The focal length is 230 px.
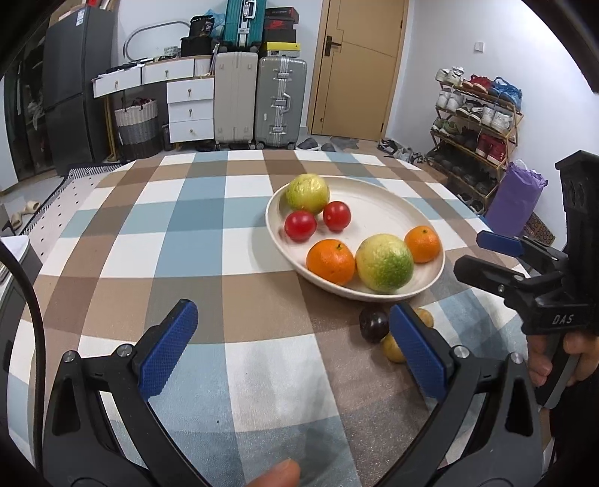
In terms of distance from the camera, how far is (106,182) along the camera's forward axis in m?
0.33

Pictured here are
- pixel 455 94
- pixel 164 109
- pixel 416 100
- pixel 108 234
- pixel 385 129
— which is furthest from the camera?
pixel 385 129

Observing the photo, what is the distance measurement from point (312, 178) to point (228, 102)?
1663mm

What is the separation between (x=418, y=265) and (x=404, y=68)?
2.82 m

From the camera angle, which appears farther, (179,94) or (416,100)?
(416,100)

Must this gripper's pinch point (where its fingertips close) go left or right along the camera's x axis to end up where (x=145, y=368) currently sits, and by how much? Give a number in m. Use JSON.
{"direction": "left", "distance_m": 0.049}

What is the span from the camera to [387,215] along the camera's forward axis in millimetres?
307

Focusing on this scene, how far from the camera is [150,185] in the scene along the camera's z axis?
33.1 cm

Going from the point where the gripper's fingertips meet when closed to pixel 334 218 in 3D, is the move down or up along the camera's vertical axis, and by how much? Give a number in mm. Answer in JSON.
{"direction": "up", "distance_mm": 54}

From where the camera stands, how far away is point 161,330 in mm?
74

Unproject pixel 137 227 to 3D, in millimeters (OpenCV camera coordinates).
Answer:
(-203, -11, 251)

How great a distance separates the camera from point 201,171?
1.243ft

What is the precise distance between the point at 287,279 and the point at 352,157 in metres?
0.39

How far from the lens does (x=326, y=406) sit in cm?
13.2

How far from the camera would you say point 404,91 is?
6.722ft

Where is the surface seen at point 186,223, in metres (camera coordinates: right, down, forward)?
(-0.135, -0.015, 0.270)

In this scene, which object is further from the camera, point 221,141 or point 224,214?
point 221,141

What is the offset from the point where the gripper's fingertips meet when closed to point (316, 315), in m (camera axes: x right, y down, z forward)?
(0.021, 0.036, 0.064)

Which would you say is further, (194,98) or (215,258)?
(194,98)

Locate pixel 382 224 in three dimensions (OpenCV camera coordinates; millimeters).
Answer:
(120, -15, 295)

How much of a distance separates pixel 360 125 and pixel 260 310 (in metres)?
2.63

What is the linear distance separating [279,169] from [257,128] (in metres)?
1.51

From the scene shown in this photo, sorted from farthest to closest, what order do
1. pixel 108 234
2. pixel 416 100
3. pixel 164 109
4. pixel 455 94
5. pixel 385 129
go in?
pixel 385 129
pixel 416 100
pixel 164 109
pixel 455 94
pixel 108 234

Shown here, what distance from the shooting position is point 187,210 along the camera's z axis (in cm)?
29.0

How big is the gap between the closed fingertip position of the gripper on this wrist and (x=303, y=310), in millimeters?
75

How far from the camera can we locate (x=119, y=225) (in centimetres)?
24.9

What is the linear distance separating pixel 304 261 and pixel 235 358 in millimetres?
120
